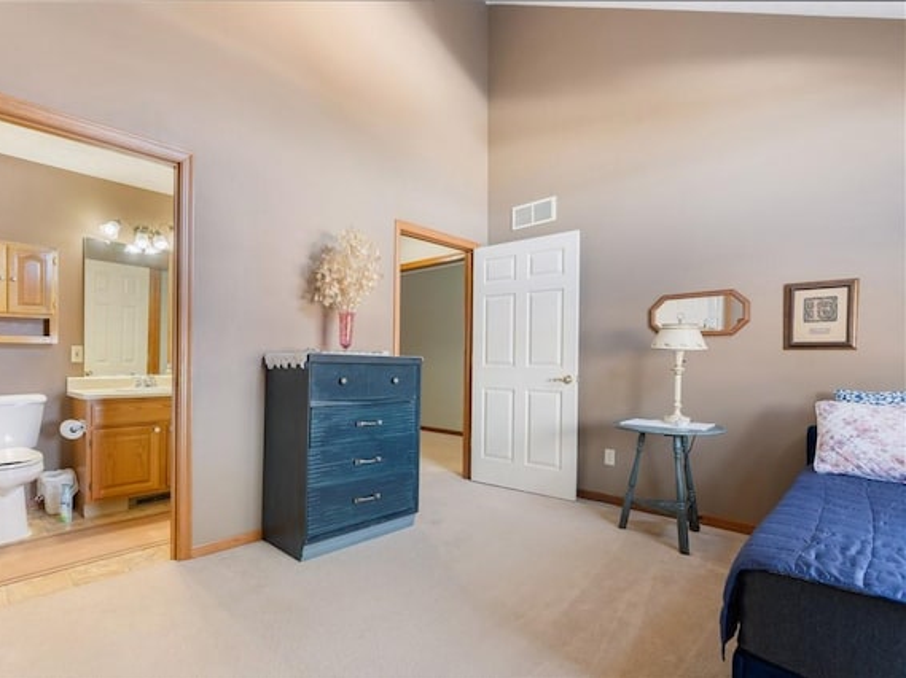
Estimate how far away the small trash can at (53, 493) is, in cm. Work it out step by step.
Edges: (56, 469), (56, 515)
Actual size ≈ 30.1 cm
Apparent size = 515 − 469 = 46 px
Focal length ≈ 470 px
Depth = focal length × actual size / apparent size = 470 × 30.1 / 46 = 307.5 cm
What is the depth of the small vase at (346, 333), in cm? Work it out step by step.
Edges: (346, 311), (344, 349)
Actual size ≈ 23.1 cm
Apparent size = √((346 − 344)² + (349 − 311)²) = 38 px
Depth = focal length × actual size / apparent size = 470 × 23.1 / 38 = 285.7 cm
